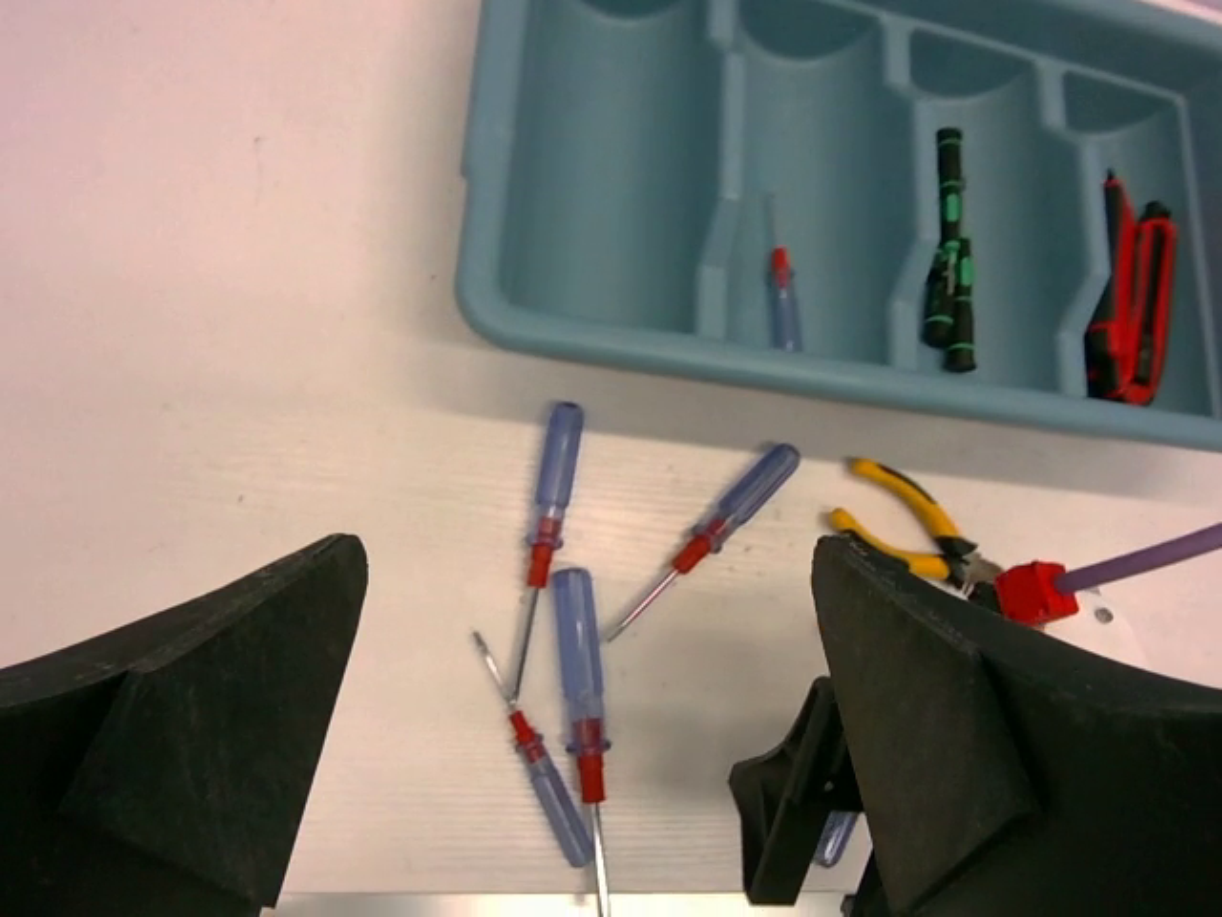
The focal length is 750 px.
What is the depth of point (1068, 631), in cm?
25.8
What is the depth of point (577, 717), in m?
0.383
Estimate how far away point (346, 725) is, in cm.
36.9
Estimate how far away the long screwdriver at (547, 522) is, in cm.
39.7
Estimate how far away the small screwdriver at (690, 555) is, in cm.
43.4
